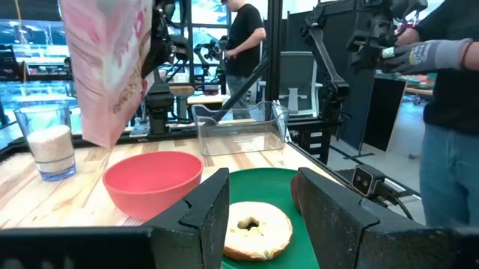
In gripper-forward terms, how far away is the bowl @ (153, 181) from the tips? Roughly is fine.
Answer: 11 inches from the fingertips.
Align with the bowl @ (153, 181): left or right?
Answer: That's left.
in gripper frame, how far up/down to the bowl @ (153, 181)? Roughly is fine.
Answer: It's 7 inches down in the gripper's frame.
